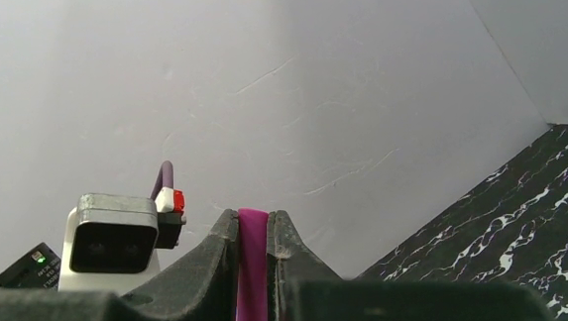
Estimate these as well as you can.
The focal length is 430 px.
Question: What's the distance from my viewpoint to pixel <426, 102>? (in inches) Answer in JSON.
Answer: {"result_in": 26.3}

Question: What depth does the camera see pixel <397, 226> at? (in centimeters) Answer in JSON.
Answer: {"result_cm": 67.9}

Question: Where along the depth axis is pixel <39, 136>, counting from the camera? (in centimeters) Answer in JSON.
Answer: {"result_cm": 61.9}

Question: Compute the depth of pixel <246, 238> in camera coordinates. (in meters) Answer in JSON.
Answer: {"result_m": 0.130}

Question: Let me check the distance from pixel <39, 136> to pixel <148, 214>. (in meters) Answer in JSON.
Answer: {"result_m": 0.483}

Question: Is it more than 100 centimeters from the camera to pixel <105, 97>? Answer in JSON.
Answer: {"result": false}

